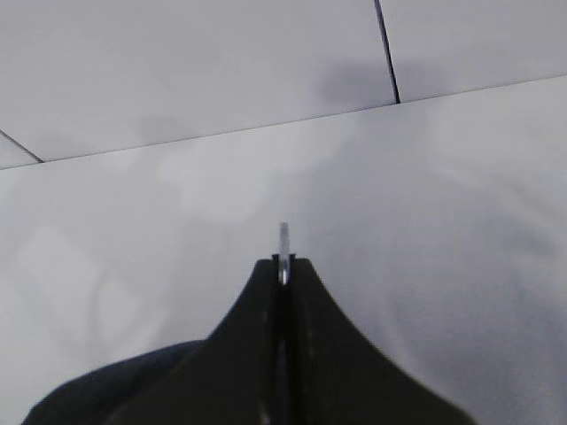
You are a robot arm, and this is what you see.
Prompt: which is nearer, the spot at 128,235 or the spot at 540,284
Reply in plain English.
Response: Of the two, the spot at 128,235 and the spot at 540,284, the one nearest the camera is the spot at 540,284.

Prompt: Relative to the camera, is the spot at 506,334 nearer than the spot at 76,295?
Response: Yes.

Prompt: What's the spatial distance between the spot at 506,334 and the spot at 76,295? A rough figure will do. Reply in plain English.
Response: The vector from the spot at 506,334 to the spot at 76,295 has a length of 33 centimetres.

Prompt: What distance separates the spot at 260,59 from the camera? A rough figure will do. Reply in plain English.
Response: The camera's distance to the spot at 260,59 comes out to 33 centimetres.

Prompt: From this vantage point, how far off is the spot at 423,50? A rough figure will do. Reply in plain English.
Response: The spot at 423,50 has a depth from the camera of 31 centimetres.

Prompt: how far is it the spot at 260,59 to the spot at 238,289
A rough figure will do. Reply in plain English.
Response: A string stretched from the spot at 260,59 to the spot at 238,289 would measure 18 centimetres.

